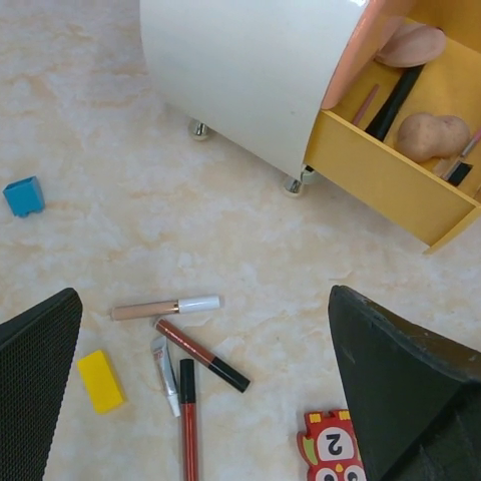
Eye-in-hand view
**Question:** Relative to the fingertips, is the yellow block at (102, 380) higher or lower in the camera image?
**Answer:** lower

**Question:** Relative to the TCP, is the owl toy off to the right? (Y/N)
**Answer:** Y

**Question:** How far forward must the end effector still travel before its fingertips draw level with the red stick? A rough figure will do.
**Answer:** 0.03 m

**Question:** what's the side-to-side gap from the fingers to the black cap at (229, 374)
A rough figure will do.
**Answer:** right 0.02 m

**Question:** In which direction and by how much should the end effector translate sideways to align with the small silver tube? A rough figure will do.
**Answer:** left 0.04 m

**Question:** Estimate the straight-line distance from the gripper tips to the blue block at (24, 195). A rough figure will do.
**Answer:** 0.36 m

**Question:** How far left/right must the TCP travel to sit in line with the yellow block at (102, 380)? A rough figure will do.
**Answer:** left 0.09 m

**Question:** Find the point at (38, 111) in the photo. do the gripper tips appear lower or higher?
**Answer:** lower

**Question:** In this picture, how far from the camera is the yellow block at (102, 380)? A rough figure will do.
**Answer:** 0.37 m

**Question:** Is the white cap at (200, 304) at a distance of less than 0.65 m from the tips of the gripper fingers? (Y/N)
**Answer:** Y

